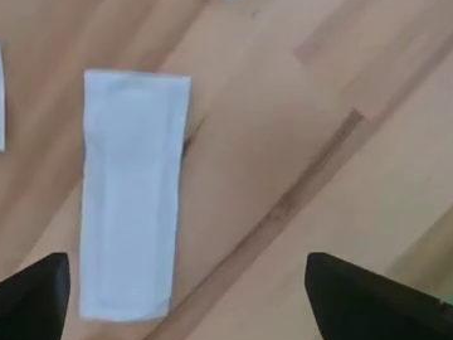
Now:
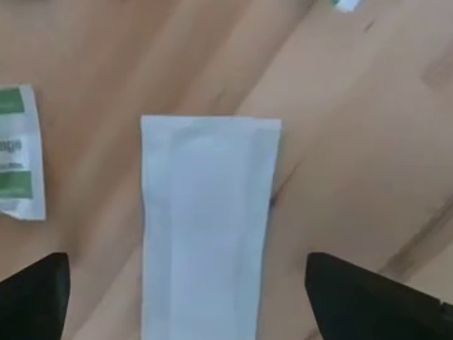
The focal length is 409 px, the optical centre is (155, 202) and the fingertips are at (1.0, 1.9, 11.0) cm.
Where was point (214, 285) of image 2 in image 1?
[141, 214]
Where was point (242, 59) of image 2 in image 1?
[161, 31]
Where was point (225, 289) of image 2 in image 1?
[150, 218]
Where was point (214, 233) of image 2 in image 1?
[140, 169]
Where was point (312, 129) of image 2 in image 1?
[215, 89]
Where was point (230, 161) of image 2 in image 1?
[153, 109]
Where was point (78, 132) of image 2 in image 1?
[34, 80]
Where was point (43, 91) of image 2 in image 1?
[7, 45]
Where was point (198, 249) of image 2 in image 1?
[127, 183]
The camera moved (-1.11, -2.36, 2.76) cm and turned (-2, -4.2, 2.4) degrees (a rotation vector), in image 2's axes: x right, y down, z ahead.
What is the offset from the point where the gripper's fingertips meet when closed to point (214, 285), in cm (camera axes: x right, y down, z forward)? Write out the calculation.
In image 1: (141, 214)
Lens distortion: small
With the camera's turn undone = (141, 214) rotated by (2, 4.2, -2.4) degrees = (171, 200)
Shift in y = 200 - 285 = -85 px
Pixels from centre = 200 - 202 = -2 px
Depth = (focal length · move down - pixels from centre · move ahead) / shift = (409 · (-2.36) - (-2) · 2.76) / (-85) = (-965.24 - (-5.52)) / (-85) = -959.72 / (-85) = 11.3 cm
Right of the camera = (x - centre x) · depth / focal length = (214 - 155) · 11.3 / 409 = 1.6 cm
Down from the camera = (y - centre y) · depth / focal length = (285 - 202) · 11.3 / 409 = 2.3 cm
From the fingertips = (right, down, depth) - fingertips = (1.6, 2.3, 11.3) - (1.0, 1.9, 11.0) = (0.6, 0.4, 0.3) cm
Between the fingers? yes
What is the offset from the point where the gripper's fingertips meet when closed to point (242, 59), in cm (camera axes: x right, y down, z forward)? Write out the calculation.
In image 1: (161, 31)
Lens distortion: small
With the camera's turn undone = (161, 31) rotated by (2, 4.2, -2.4) degrees = (184, 13)
Shift in x = 184 - 242 = -58 px
Pixels from centre = 184 - 155 = 29 px
Depth = (focal length · move right - pixels from centre · move ahead) / shift = (409 · (-1.11) - 29 · 2.76) / (-58) = (-453.99 - 80.04) / (-58) = -534.03 / (-58) = 9.2 cm
Right of the camera = (x - centre x) · depth / focal length = (242 - 155) · 9.2 / 409 = 2.0 cm
Down from the camera = (y - centre y) · depth / focal length = (59 - 202) · 9.2 / 409 = -3.2 cm
From the fingertips = (right, down, depth) - fingertips = (2.0, -3.2, 9.2) - (1.0, 1.9, 11.0) = (1.0, -5.1, -1.8) cm
Between the fingers? no
